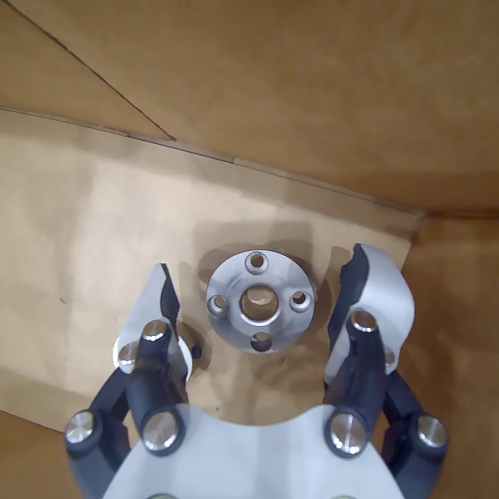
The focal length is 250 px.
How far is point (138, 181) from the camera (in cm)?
13.6
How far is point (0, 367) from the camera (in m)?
0.166
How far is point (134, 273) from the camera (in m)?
0.147
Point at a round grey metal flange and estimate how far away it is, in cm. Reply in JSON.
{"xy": [260, 297], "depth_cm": 13.5}
